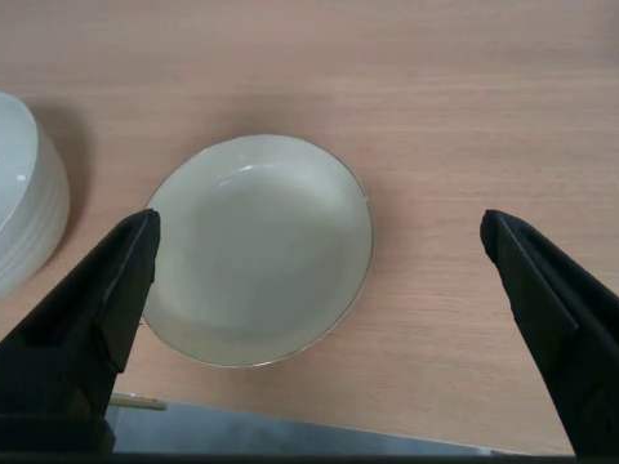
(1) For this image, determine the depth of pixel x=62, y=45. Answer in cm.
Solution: 38.3 cm.
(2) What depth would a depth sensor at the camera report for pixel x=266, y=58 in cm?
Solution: 33.1 cm.
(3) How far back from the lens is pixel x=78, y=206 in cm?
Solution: 30.6 cm.
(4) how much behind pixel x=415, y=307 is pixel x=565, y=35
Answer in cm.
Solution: 5.0 cm.
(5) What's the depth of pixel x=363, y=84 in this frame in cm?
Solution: 30.4 cm.
